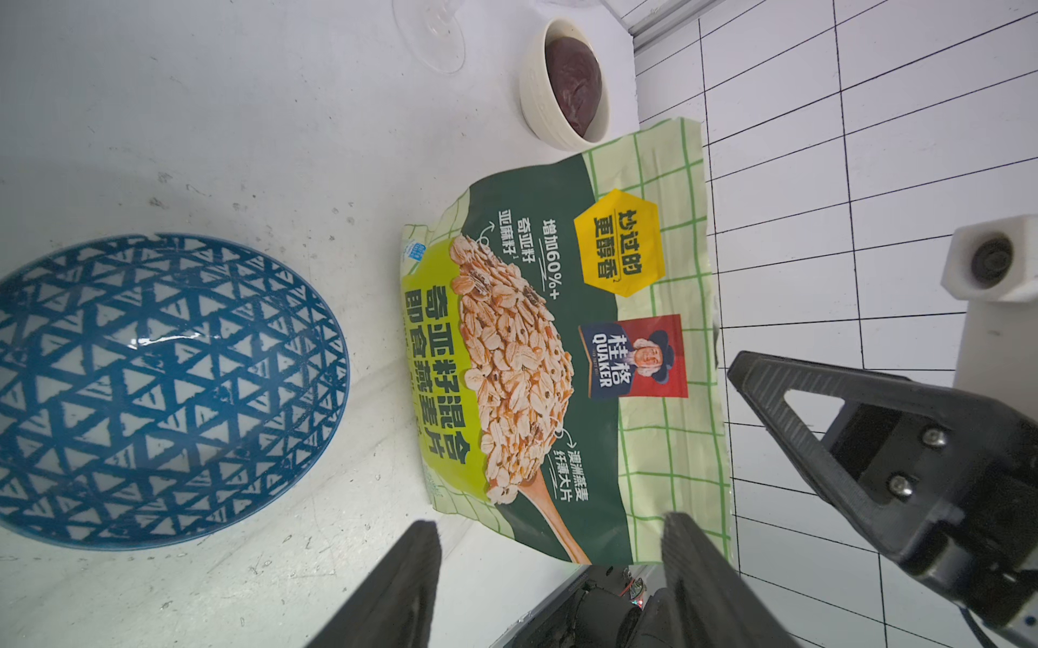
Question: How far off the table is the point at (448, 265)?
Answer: Approx. 79 mm.

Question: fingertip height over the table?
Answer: Approx. 192 mm.

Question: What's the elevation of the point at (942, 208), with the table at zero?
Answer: Approx. 331 mm.

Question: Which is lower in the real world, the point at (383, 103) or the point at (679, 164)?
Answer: The point at (383, 103).

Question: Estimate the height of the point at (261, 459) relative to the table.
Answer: Approx. 30 mm.

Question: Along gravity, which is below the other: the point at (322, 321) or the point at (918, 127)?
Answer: The point at (322, 321).

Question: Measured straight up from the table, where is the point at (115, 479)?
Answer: Approx. 20 mm.

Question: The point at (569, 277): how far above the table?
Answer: Approx. 146 mm.

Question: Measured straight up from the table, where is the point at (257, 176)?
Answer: Approx. 0 mm.

